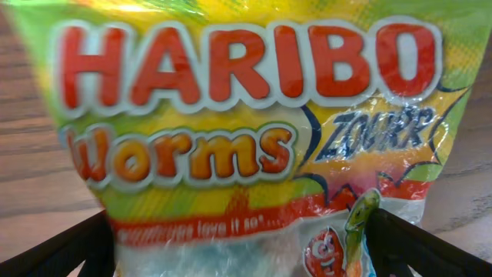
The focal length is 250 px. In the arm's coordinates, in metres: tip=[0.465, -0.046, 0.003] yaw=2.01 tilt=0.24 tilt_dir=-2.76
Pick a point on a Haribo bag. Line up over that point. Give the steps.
Haribo bag: at (257, 115)
Going straight down, the gripper lands at: (243, 229)
Error right in the image: about 0.004 m
Error up in the image: about 0.046 m
Image right, in the arm's axes = (cos(yaw), sin(yaw)) = (cos(2.01), sin(2.01)) = (-0.425, 0.905)
Image up, in the arm's axes = (-sin(yaw), cos(yaw)) = (-0.905, -0.425)
Move = error right * image right + error up * image up = 0.004 * (-0.425, 0.905) + 0.046 * (-0.905, -0.425) = (-0.043, -0.016) m
Goal = tip + move = (0.465, -0.046) + (-0.043, -0.016) = (0.422, -0.062) m
Distance to move = sqrt((-0.043)^2 + (-0.016)^2) = 0.046 m
Already lined up (within 0.02 m)? 0.046 >= 0.02, so no
